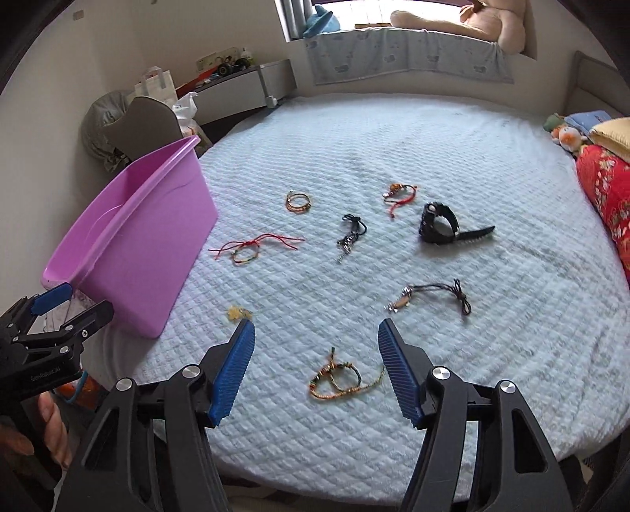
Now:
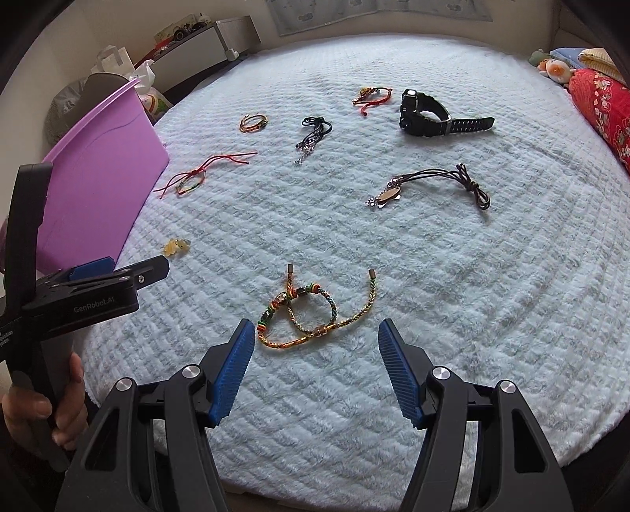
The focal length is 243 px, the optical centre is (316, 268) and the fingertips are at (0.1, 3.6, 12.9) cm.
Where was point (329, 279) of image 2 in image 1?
[357, 359]
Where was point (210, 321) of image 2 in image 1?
[273, 376]
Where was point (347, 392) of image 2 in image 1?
[362, 427]
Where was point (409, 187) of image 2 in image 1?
[416, 296]
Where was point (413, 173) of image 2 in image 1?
[421, 285]
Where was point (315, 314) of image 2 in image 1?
[347, 380]
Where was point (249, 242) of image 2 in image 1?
[302, 324]
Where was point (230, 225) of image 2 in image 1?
[286, 306]
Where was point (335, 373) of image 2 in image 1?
[356, 416]
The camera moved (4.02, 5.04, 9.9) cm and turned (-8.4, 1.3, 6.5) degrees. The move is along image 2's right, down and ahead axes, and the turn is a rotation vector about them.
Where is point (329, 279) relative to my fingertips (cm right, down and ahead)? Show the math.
In image 1: (357, 359)
Lens distortion: too large to triangulate
Depth ~ 17.2 cm
Right of the camera = (x - centre x) * depth / focal length = (329 - 316) * 17.2 / 243 = 0.9 cm
Down from the camera = (y - centre y) * depth / focal length = (279 - 268) * 17.2 / 243 = 0.8 cm
Offset = (right, down, depth) - fingertips = (0.9, 0.8, 17.2) - (0.1, 3.6, 12.9) = (0.8, -2.8, 4.3) cm
Between the fingers? no
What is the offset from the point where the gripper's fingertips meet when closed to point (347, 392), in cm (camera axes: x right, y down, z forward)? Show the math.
In image 1: (362, 427)
Lens distortion: too large to triangulate
Depth ~ 13.4 cm
Right of the camera ~ 1.9 cm
Down from the camera ~ 7.6 cm
Offset = (right, down, depth) - fingertips = (1.9, 7.6, 13.4) - (0.1, 3.6, 12.9) = (1.8, 4.0, 0.5) cm
Between the fingers? no
